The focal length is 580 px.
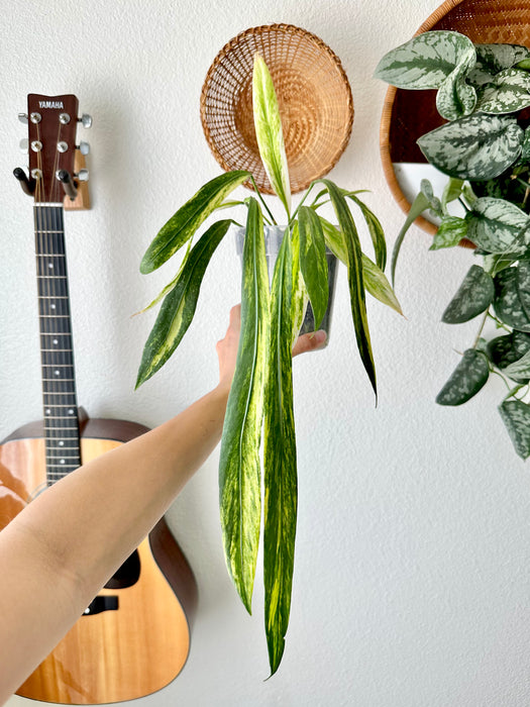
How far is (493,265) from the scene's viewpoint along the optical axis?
88cm

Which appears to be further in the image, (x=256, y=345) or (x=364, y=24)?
(x=364, y=24)

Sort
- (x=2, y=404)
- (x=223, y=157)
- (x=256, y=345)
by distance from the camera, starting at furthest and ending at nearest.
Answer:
(x=2, y=404) → (x=223, y=157) → (x=256, y=345)

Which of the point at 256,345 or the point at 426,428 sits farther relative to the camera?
the point at 426,428

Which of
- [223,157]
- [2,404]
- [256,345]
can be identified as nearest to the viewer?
[256,345]

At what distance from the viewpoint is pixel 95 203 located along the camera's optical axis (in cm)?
119

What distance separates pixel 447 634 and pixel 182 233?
45.0 inches

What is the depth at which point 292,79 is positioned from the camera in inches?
43.1

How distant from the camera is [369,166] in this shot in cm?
116

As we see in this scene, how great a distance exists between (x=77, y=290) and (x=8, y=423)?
1.13 feet

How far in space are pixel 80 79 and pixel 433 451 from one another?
1062 millimetres

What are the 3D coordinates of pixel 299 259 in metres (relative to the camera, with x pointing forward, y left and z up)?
(0.60, -0.04, 0.10)

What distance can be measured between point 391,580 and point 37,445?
83 centimetres

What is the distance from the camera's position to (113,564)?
25.4 inches

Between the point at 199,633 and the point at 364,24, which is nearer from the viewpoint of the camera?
the point at 364,24

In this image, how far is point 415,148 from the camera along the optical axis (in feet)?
3.63

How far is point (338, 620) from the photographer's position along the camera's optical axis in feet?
4.41

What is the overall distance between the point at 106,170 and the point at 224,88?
0.95 feet

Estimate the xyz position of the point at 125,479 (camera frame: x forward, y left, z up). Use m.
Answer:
(0.68, 0.16, -0.15)

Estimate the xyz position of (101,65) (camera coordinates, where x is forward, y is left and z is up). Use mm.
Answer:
(1158, 325, 573)

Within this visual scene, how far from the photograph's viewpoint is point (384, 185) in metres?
1.16

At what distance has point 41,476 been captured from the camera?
46.7 inches

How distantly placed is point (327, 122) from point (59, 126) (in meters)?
0.49
